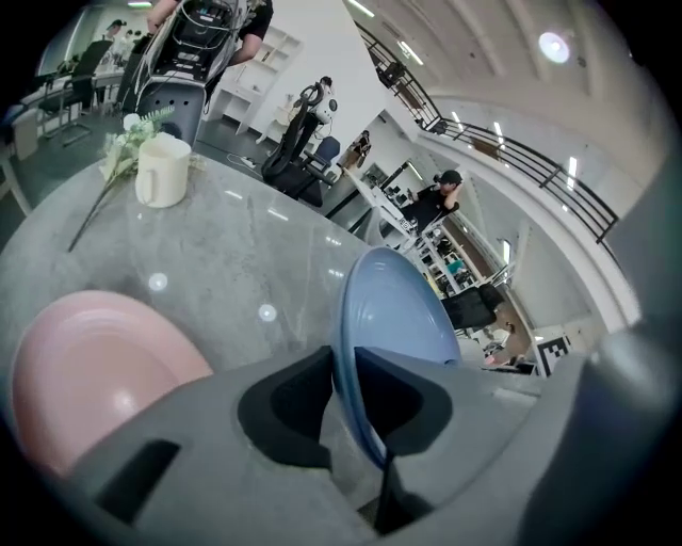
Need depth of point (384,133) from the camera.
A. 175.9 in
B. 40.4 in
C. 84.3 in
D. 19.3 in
A

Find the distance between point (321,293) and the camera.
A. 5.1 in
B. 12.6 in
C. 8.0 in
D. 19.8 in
B

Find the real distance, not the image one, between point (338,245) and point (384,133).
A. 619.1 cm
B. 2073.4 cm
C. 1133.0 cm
A

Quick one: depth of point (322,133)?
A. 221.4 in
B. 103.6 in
B

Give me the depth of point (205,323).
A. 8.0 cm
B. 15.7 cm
B

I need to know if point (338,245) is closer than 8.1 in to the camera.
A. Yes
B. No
B

